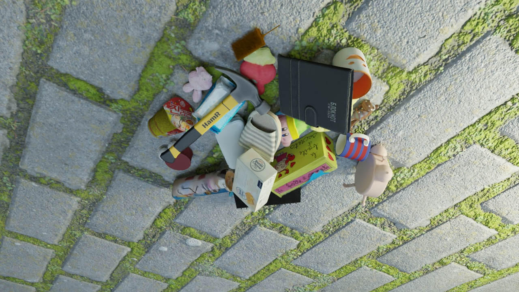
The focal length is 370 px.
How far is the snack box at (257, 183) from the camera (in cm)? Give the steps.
Endpoints: (236, 162), (270, 193)
Physical size: about 13.4 cm
Size in pixels = sqrt((270 - 236)^2 + (193 - 162)^2) = 46 px
Distance from the camera = focal length * physical size / size in pixels = 370 * 13.4 / 46 = 107.8 cm
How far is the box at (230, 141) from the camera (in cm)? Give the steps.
Endpoints: (234, 116), (234, 169)
Physical size: about 16.0 cm
Size in pixels = 169 - 116 = 53 px
Distance from the camera = focal length * physical size / size in pixels = 370 * 16.0 / 53 = 111.7 cm
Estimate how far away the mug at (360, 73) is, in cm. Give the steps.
Endpoints: (341, 49), (366, 93)
Physical size: about 12.2 cm
Size in pixels = sqrt((366 - 341)^2 + (93 - 49)^2) = 51 px
Distance from the camera = focal length * physical size / size in pixels = 370 * 12.2 / 51 = 88.5 cm
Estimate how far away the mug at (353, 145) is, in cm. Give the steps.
Endpoints: (335, 147), (371, 147)
Physical size: about 10.3 cm
Size in pixels = 371 - 335 = 36 px
Distance from the camera = focal length * physical size / size in pixels = 370 * 10.3 / 36 = 105.9 cm
